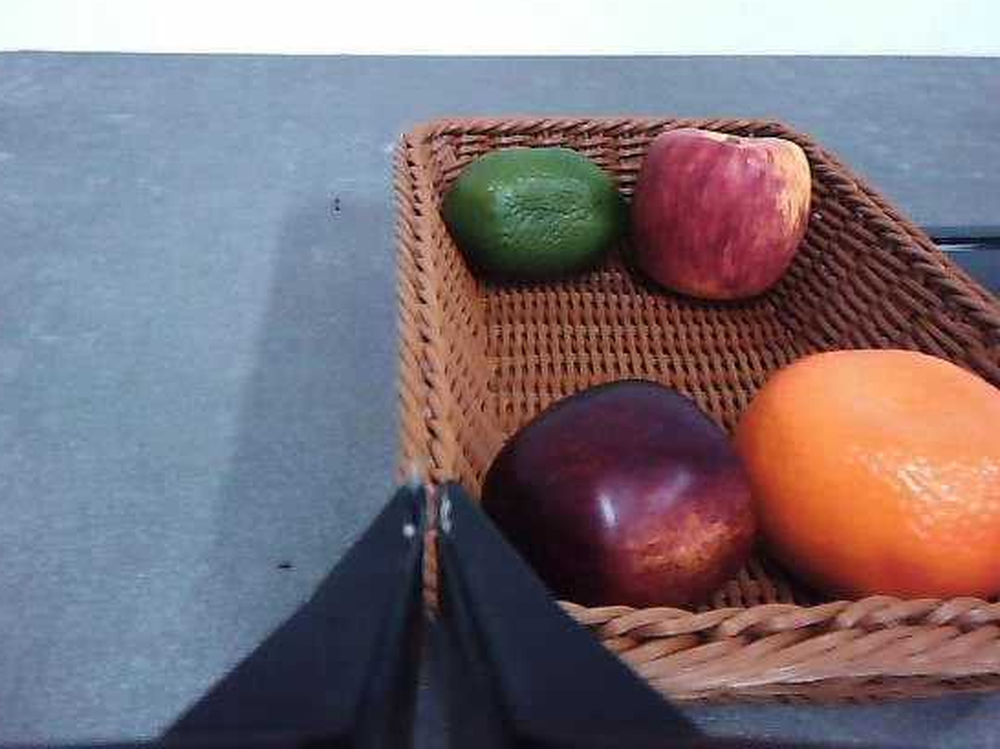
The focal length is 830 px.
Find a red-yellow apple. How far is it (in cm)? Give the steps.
Pixel: (720, 200)
Edges: (632, 205), (804, 225)
Size in pixels = √((804 - 632)² + (225 - 205)²) = 173 px
Physical size ≈ 6.9 cm
Distance = focal length · physical size / size in pixels = 830 · 6.9 / 173 = 33.1 cm
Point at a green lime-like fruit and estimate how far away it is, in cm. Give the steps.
Pixel: (530, 213)
Edges: (531, 149), (536, 278)
Size in pixels = √((536 - 531)² + (278 - 149)²) = 129 px
Physical size ≈ 5.6 cm
Distance = focal length · physical size / size in pixels = 830 · 5.6 / 129 = 36.0 cm
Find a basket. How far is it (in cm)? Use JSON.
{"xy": [489, 354], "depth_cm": 33.4}
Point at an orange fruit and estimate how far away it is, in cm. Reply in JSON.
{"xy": [867, 447], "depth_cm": 21.1}
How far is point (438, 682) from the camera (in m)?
0.220
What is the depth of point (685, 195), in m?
0.336
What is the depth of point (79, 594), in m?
0.250
